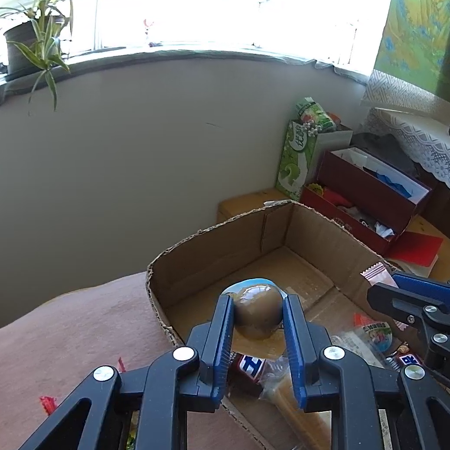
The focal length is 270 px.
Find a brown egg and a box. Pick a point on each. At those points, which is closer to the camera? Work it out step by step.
Brown egg: at (257, 303), depth ~ 11.6 cm
Box: at (303, 150), depth ~ 75.1 cm
Depths: 11.6 < 75.1
Closer to the camera: brown egg
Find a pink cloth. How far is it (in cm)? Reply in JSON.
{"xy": [52, 348], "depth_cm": 16.7}
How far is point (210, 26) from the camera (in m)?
1.04
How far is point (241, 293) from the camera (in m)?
0.12
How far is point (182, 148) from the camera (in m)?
0.60
